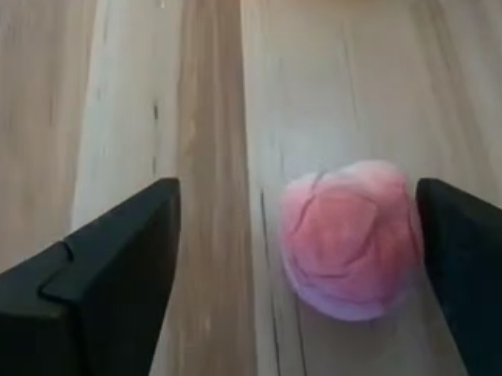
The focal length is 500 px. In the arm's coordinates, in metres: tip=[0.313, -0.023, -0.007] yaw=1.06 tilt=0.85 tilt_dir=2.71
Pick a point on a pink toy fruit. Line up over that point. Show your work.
Pink toy fruit: at (352, 240)
Going straight down, the gripper lands at: (309, 205)
Error right in the image ≈ 0.007 m
Error up in the image ≈ -0.013 m
Image right, in the arm's axes = (cos(yaw), sin(yaw)) = (cos(1.06), sin(1.06)) = (0.489, 0.872)
Image up, in the arm's axes = (-sin(yaw), cos(yaw)) = (-0.872, 0.489)
Move = error right · image right + error up · image up = 0.007 · (0.489, 0.872) + (-0.013) · (-0.872, 0.489) = (0.015, 0.000) m
Target = tip + move = (0.313, -0.023) + (0.015, 0.000) = (0.328, -0.023) m
Distance to move = √(0.015² + 0.000²) = 0.015 m
Lined up already (within 0.02 m)? 0.015 < 0.02, so yes
